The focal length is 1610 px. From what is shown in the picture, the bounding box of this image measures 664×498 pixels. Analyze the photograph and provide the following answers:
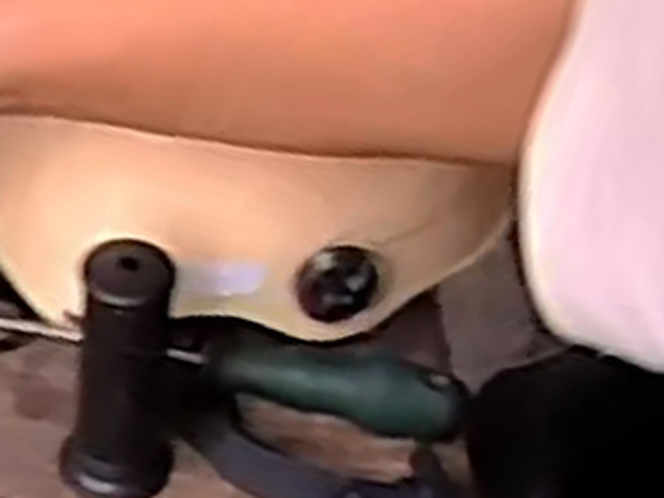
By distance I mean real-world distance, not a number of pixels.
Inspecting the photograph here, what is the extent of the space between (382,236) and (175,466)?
0.128 meters

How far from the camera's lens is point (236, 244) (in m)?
0.664

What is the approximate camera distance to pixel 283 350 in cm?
68.1

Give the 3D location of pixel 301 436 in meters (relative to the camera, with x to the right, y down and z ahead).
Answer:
(-0.013, 0.080, 0.680)

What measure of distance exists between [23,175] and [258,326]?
0.388 ft

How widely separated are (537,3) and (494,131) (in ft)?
0.154

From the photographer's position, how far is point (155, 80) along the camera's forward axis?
504 mm

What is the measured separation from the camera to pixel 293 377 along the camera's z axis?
673mm

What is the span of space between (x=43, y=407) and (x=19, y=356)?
0.098 ft

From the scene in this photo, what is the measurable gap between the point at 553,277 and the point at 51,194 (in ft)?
0.950

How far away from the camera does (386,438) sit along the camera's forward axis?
679 millimetres

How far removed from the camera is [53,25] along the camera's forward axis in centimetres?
50.3

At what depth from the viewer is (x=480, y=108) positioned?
0.492 metres

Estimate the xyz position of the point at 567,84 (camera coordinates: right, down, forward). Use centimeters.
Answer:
(6.1, -4.2, 42.4)

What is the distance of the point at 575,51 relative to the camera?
0.425 meters

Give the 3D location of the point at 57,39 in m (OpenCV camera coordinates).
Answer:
(-0.086, -0.065, 0.501)

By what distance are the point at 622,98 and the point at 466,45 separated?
0.096m

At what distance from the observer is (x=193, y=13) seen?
1.599 ft
